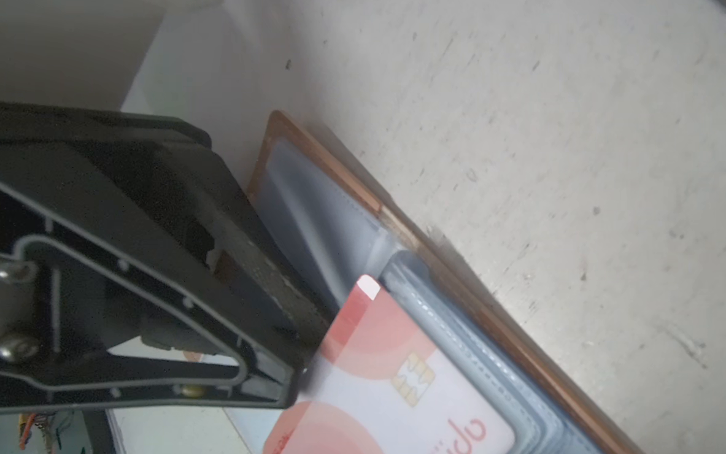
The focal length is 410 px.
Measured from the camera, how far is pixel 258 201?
0.16 metres

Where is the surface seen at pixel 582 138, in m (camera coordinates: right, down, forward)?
(0.048, -0.018, 0.083)

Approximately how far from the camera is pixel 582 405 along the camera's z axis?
0.255 ft

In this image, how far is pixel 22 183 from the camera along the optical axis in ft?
0.38

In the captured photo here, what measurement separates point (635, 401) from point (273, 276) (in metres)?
0.10

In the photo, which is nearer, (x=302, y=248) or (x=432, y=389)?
(x=432, y=389)

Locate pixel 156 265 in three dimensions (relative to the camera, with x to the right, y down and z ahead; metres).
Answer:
(-0.048, 0.010, 0.115)

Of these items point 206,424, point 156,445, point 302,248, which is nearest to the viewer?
point 302,248

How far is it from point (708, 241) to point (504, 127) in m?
0.05

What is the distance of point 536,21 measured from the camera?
0.09m

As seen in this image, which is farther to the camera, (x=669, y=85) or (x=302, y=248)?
(x=302, y=248)

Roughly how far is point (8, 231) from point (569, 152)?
13.3cm

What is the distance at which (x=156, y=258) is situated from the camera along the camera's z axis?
4.58 inches

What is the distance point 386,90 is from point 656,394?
0.10 metres

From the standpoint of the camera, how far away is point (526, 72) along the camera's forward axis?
9.4cm

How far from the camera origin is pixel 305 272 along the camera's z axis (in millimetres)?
140

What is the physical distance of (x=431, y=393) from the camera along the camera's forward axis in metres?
0.10

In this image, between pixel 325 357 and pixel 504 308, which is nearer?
pixel 504 308

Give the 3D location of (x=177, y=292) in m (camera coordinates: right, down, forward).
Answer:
(-0.046, 0.017, 0.120)

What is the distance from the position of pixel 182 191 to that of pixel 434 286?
8.4cm

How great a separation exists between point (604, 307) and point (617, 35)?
0.05 meters

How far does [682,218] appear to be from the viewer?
0.07 metres

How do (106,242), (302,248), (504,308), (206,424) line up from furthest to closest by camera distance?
(206,424)
(302,248)
(106,242)
(504,308)
